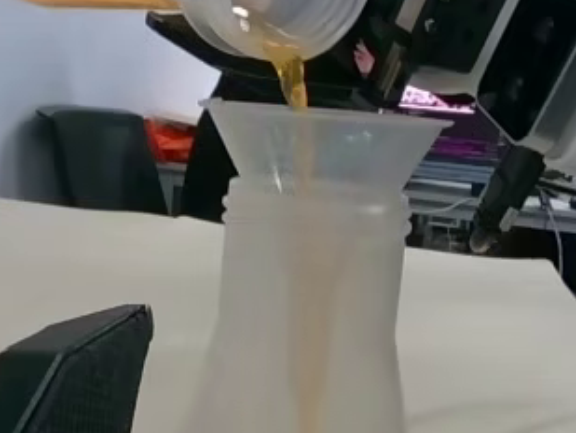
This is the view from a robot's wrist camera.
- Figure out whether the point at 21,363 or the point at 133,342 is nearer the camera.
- the point at 21,363
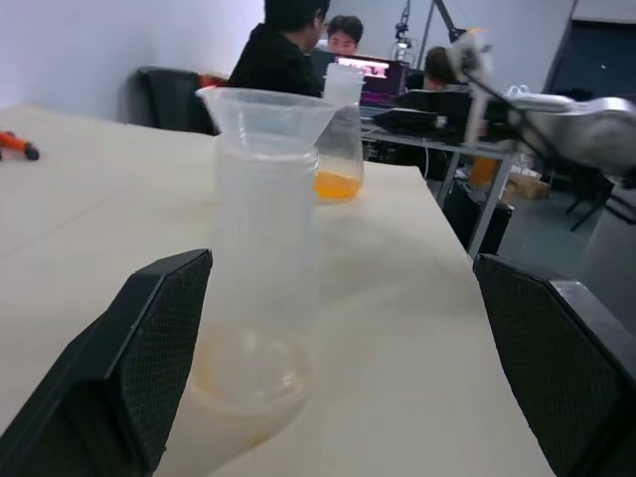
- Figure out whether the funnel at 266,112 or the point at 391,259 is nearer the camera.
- the funnel at 266,112
